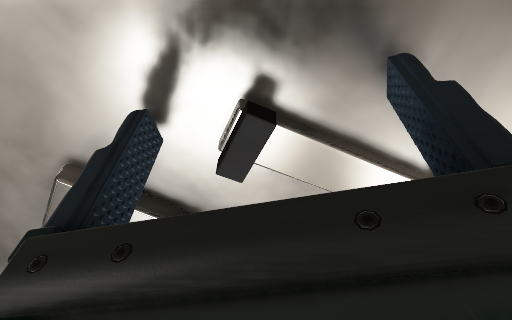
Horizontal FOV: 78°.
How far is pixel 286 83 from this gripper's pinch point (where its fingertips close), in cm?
1.5

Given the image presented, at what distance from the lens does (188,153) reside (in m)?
0.18

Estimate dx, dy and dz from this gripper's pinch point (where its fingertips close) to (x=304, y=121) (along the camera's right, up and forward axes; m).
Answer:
(0.021, -0.007, 0.015)

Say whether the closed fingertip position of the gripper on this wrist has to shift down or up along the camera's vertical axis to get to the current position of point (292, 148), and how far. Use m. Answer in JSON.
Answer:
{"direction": "down", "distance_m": 0.021}

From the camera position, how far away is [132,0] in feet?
0.43

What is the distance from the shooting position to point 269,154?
0.17 m

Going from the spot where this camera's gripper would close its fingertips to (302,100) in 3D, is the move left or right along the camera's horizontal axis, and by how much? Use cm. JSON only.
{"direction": "right", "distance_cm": 1.9}

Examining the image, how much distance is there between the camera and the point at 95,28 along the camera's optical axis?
138 mm

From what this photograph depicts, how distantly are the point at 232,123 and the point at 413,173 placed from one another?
0.348ft

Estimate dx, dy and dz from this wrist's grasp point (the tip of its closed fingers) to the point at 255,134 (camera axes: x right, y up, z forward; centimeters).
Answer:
(-0.4, -1.6, -0.6)

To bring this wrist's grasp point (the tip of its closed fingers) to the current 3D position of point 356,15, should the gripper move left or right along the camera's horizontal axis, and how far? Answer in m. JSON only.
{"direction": "right", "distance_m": 0.038}

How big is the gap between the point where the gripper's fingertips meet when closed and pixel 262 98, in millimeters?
8

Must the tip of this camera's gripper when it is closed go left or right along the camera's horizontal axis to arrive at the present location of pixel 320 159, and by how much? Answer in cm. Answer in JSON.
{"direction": "right", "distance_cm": 3.0}

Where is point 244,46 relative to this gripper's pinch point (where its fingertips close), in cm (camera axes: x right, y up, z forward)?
(-0.9, 2.3, -0.9)

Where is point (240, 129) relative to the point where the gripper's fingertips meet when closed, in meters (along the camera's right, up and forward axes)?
(-0.011, -0.013, -0.007)

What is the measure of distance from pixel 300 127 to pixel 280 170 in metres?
0.03

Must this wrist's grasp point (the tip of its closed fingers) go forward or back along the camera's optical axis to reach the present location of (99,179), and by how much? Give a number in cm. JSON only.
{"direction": "back", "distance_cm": 3.5}

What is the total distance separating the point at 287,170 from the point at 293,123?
0.03 metres

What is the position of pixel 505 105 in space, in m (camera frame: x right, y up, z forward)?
(0.123, 0.027, 0.157)

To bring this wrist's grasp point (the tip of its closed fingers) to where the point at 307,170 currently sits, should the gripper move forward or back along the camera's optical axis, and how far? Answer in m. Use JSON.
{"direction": "forward", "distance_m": 0.023}
